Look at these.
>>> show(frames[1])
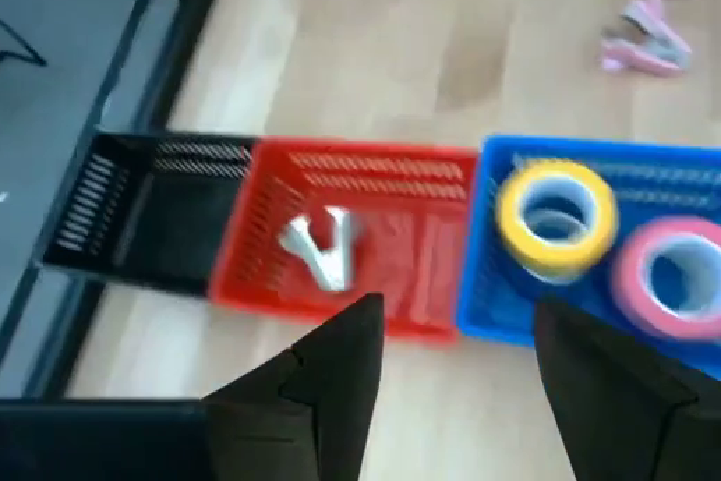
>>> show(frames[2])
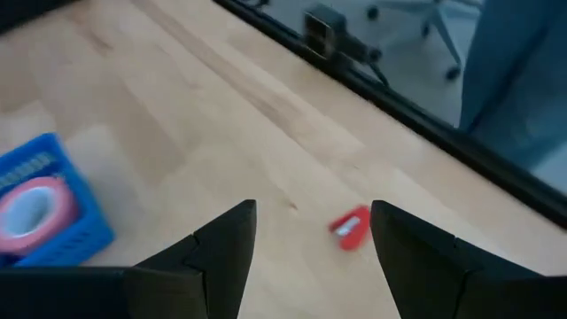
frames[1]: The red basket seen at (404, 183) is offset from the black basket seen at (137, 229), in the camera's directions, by 9 in right, 1 in up and 2 in back.
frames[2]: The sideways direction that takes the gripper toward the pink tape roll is left.
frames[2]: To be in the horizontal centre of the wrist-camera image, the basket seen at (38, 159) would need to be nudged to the right.
